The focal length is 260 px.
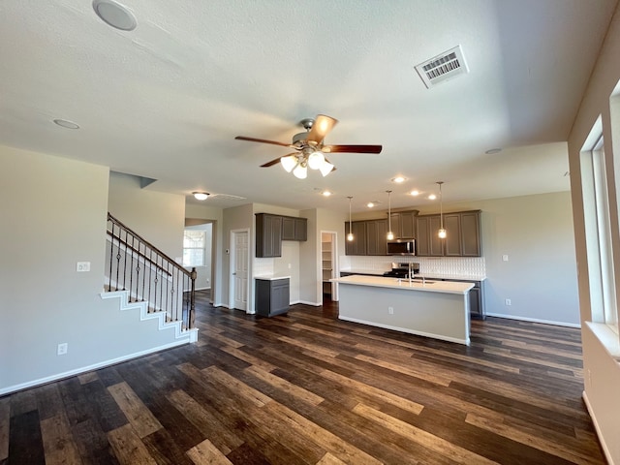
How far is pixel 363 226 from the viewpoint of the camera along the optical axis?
7.74 meters

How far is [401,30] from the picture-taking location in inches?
54.3

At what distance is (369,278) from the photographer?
5.88 metres

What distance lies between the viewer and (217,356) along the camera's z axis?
3830mm

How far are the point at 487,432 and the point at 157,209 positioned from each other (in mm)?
5868

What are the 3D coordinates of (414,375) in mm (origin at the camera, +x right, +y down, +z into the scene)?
(1281, 1757, 3217)

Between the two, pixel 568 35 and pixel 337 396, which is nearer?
pixel 568 35

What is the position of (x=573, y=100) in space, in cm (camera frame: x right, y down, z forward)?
(207, -104, 205)

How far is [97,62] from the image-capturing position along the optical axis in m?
1.63

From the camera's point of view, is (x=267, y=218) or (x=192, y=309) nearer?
(x=192, y=309)

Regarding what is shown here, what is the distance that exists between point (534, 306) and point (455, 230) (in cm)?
215

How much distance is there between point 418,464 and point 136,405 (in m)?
2.66

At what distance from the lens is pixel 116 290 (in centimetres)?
382

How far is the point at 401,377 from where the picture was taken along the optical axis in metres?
3.18

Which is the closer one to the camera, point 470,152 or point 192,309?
point 470,152

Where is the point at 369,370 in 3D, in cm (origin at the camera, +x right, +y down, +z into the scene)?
(77, 177, 336)

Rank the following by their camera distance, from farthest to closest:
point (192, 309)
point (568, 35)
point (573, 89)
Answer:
point (192, 309) → point (573, 89) → point (568, 35)

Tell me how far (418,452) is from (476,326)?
394 cm

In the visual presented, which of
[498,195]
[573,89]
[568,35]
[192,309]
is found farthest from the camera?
[498,195]

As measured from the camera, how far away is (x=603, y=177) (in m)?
2.18

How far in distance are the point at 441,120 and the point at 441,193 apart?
3.40 m

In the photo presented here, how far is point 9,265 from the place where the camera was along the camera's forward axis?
9.67 feet

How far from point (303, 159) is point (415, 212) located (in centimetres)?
514
